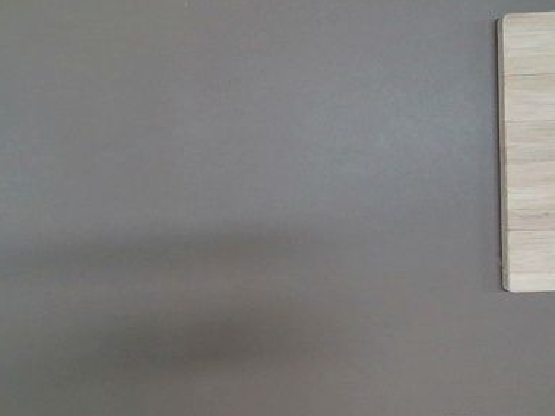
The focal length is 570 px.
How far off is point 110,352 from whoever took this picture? 51.8 centimetres
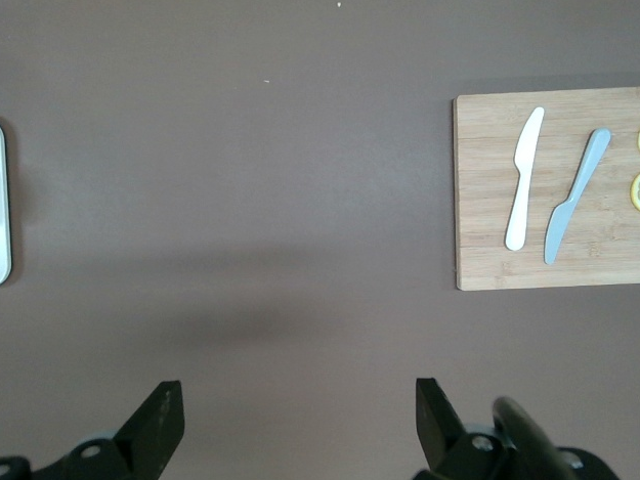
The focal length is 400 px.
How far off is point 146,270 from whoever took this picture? 50.7 centimetres
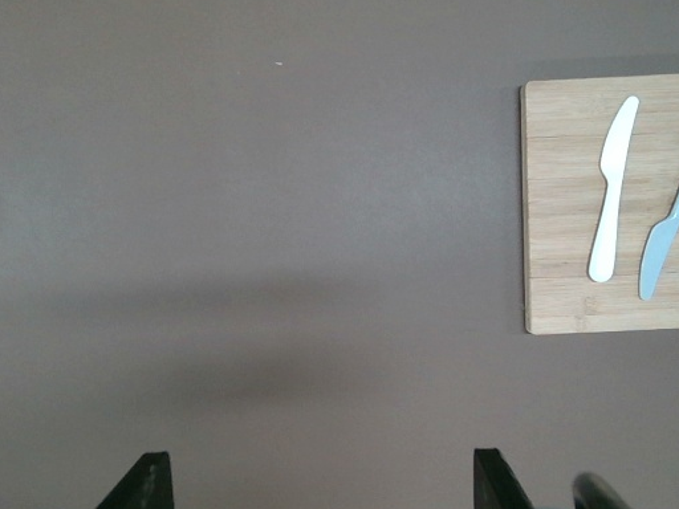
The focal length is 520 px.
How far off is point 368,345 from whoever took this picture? 50.2 centimetres
